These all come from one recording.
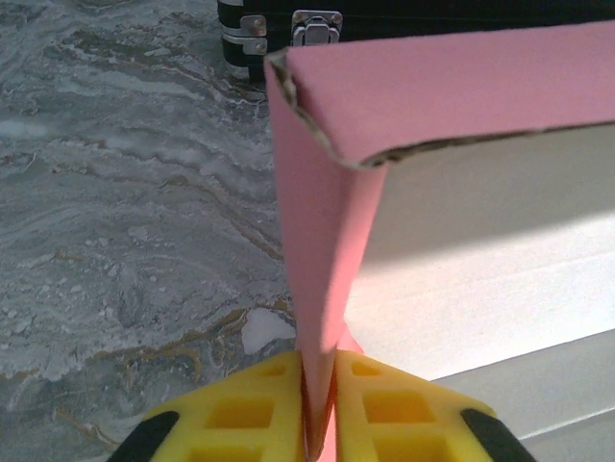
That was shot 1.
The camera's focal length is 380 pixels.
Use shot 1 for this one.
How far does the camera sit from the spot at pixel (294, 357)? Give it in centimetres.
About 8.5 centimetres
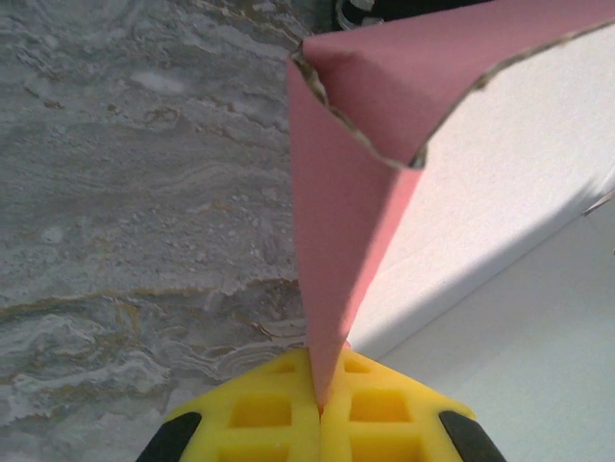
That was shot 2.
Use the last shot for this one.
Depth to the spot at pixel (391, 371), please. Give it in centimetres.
About 7.7 centimetres
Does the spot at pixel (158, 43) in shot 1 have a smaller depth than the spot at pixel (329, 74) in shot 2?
No
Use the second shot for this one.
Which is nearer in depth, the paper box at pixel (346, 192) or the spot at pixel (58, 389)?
The paper box at pixel (346, 192)
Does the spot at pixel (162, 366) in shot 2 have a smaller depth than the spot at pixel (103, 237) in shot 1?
No
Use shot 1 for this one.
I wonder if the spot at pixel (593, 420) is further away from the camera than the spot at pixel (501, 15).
No
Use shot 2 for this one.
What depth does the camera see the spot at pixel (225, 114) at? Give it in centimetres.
About 24.8 centimetres
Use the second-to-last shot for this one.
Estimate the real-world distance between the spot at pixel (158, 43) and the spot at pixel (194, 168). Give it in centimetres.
About 12.0 centimetres
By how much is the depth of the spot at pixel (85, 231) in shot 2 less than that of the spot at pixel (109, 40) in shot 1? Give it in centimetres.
3.8 centimetres
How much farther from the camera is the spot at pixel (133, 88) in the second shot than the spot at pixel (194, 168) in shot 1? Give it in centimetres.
4.2 centimetres
